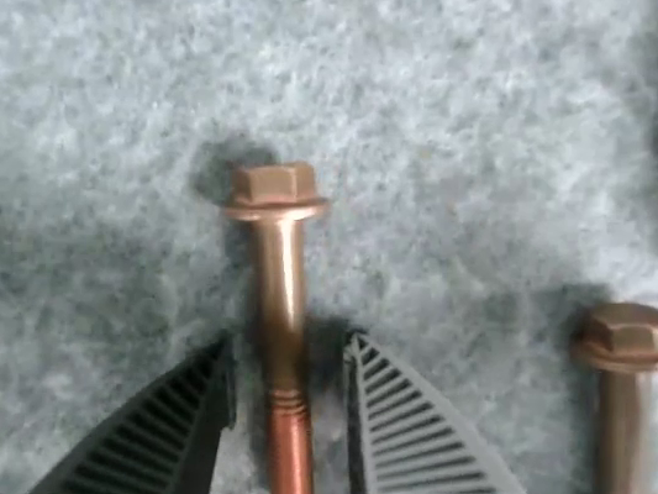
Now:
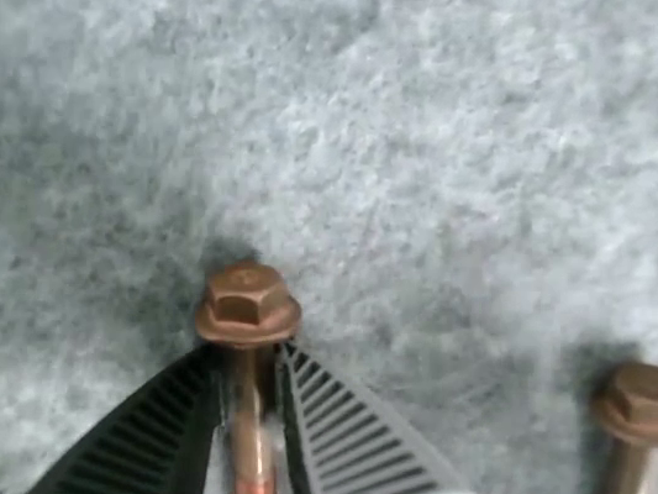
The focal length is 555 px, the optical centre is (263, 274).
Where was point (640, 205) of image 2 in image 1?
[586, 142]
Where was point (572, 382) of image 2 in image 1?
[550, 326]
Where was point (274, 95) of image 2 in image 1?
[250, 40]
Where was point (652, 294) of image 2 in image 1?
[612, 230]
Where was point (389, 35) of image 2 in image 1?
out of view
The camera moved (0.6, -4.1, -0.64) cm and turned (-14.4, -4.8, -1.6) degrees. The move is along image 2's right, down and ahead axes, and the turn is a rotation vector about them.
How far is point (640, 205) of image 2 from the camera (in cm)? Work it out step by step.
Same point in image 1: (586, 142)
Lens distortion: small
Corrected for the turn = (586, 142) rotated by (14.4, 4.8, 1.6) degrees = (696, -20)
Disparity in y = -20 - 205 = -225 px
Pixels from centre = -20 - 274 = -294 px
Depth = (focal length × move down - pixels from centre × move ahead) / disparity = (555 × (-4.1) - (-294) × (-0.64)) / (-225) = (-2275.5 - 188.16) / (-225) = -2463.66 / (-225) = 10.9 cm
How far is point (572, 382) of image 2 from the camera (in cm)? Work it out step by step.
Same point in image 1: (550, 326)
Lens distortion: small
Corrected for the turn = (550, 326) rotated by (14.4, 4.8, 1.6) degrees = (614, 194)
Disparity in y = 194 - 382 = -188 px
Pixels from centre = 194 - 274 = -80 px
Depth = (focal length × move down - pixels from centre × move ahead) / disparity = (555 × (-4.1) - (-80) × (-0.64)) / (-188) = (-2275.5 - 51.2) / (-188) = -2326.7 / (-188) = 12.4 cm
